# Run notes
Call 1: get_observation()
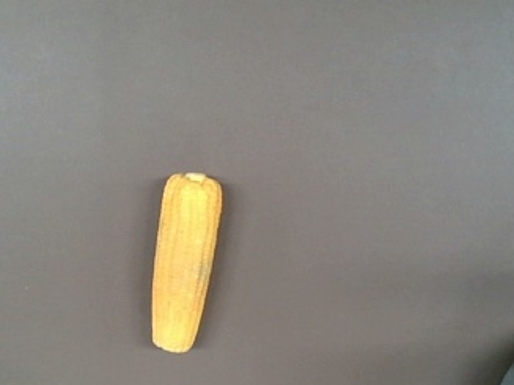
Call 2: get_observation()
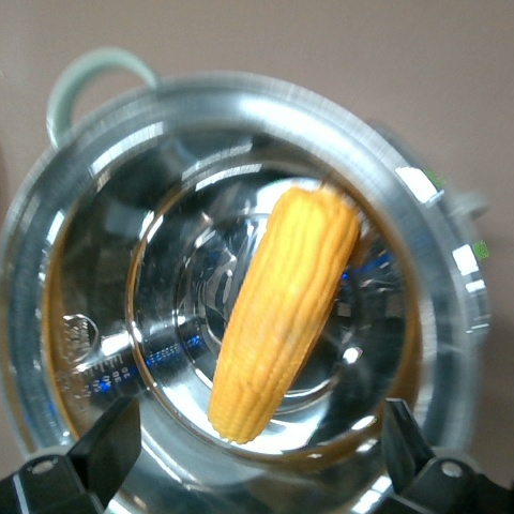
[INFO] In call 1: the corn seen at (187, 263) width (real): 4.9 cm
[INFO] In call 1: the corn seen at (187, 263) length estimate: 15.8 cm
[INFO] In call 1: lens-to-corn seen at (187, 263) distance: 50.5 cm
